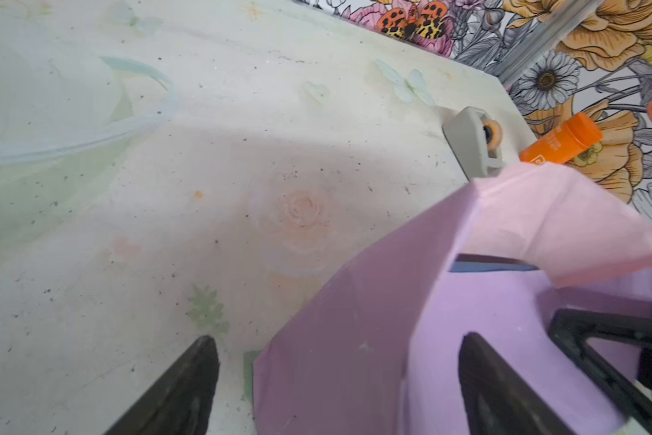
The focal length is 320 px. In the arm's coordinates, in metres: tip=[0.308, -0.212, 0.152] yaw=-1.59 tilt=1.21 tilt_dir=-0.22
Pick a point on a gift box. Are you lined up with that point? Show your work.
Gift box: pixel (488, 265)
Where the gripper would land if lowered straight down: (226, 409)
Error right in the image ≈ 0.093 m
Error up in the image ≈ 0.050 m
Image right, in the arm's axes = (cos(yaw), sin(yaw)) = (cos(-1.59), sin(-1.59)) = (-0.019, -1.000)
Image up, in the arm's axes = (-sin(yaw), cos(yaw)) = (1.000, -0.019)
Move = error right × image right + error up × image up = 0.093 × (-0.019, -1.000) + 0.050 × (1.000, -0.019) = (0.048, -0.094) m
New position = tip + move = (0.308, -0.212) + (0.048, -0.094) = (0.356, -0.306) m
Length of the move = √(0.048² + (-0.094)²) = 0.106 m
Lined up (within 0.02 m)? 0.106 ≥ 0.02, so no
